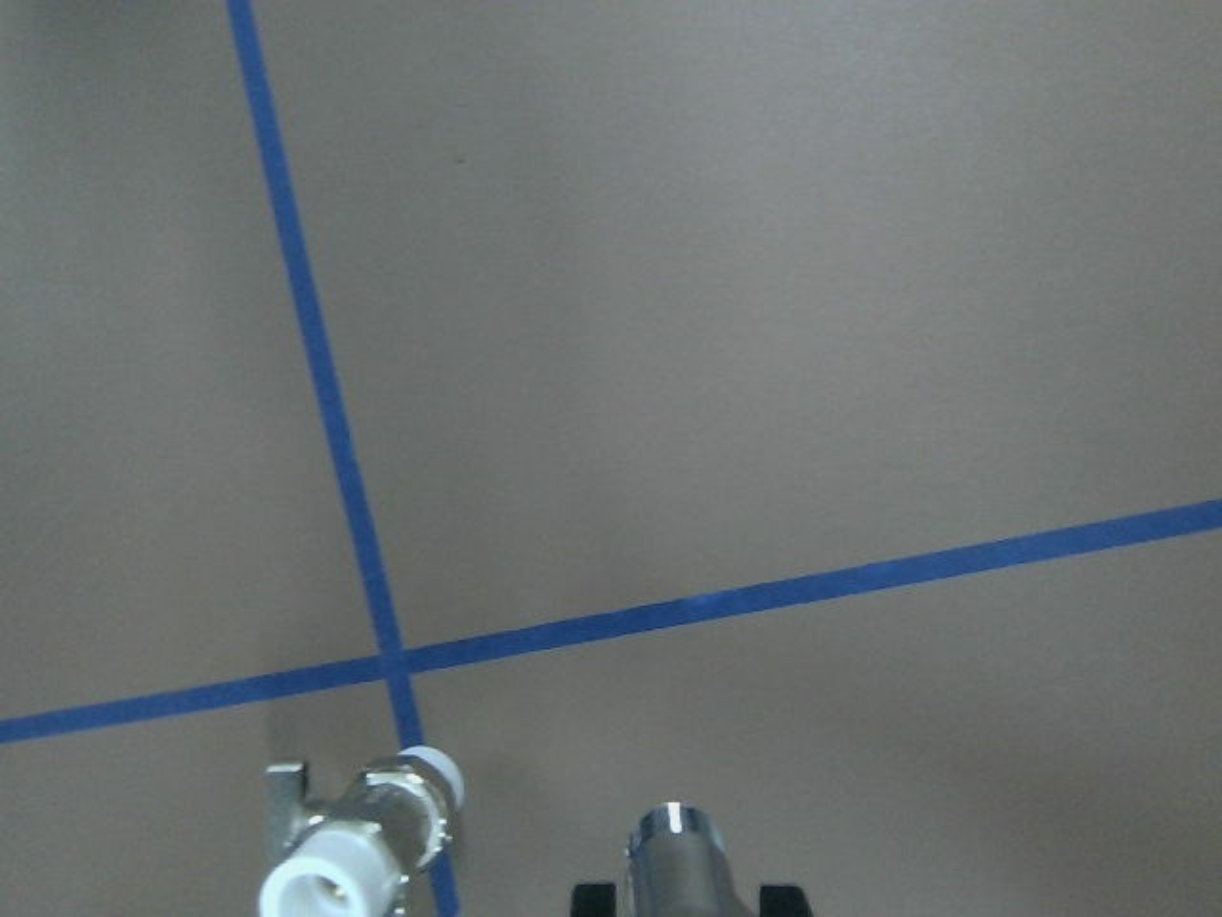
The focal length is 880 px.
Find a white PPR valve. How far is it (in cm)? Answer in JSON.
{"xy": [346, 858], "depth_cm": 26.7}
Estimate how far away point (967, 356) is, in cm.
31.3
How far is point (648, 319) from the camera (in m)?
0.329
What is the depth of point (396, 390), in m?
0.344
